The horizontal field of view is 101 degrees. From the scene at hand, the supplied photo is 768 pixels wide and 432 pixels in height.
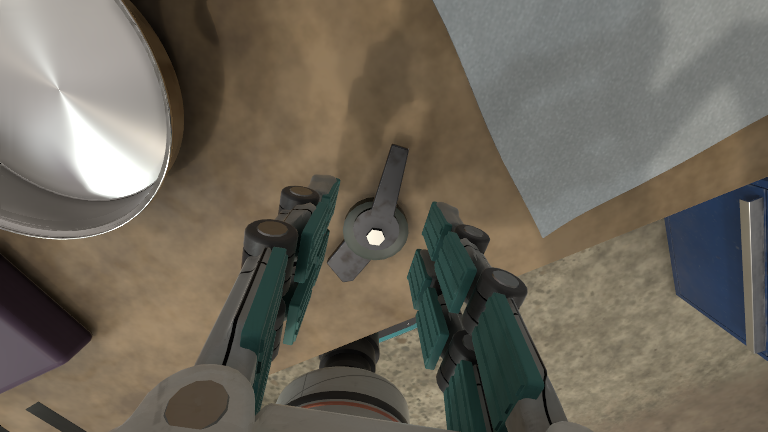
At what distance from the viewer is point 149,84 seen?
0.170m

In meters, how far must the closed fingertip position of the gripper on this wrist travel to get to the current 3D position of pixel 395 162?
0.063

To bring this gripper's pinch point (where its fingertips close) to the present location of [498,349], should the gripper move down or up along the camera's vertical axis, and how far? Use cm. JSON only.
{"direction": "down", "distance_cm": 1.9}

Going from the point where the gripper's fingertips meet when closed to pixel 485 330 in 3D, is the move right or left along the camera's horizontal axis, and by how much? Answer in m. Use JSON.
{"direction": "right", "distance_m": 0.033}

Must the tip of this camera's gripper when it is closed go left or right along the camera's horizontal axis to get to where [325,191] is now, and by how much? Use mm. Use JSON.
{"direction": "left", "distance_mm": 20}

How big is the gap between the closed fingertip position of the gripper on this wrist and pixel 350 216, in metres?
0.063

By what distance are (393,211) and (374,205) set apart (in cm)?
1.3

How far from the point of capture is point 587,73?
7.15 inches

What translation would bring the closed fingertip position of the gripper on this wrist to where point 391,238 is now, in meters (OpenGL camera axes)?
(0.009, 0.001, -0.061)

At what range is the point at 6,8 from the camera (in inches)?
6.13

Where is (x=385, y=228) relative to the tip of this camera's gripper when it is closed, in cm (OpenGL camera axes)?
(0.5, 0.8, -5.8)

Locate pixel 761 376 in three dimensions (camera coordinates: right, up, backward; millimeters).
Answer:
(1839, -782, -1548)

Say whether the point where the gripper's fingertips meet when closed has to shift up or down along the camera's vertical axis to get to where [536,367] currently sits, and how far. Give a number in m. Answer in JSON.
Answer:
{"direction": "down", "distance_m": 0.017}

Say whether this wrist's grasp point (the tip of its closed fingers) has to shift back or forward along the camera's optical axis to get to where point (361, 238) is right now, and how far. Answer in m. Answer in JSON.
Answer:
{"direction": "forward", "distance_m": 0.060}

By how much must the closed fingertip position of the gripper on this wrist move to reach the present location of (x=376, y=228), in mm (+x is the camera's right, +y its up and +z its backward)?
(-1, 8, -57)

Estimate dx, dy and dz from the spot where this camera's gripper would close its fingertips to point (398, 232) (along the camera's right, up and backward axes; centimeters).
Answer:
(1.3, 0.5, -5.9)

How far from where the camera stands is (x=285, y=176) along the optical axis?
204 millimetres

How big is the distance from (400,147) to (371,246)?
68 mm

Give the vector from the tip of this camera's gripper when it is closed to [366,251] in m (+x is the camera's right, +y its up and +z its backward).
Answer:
(-0.008, -0.008, -0.068)
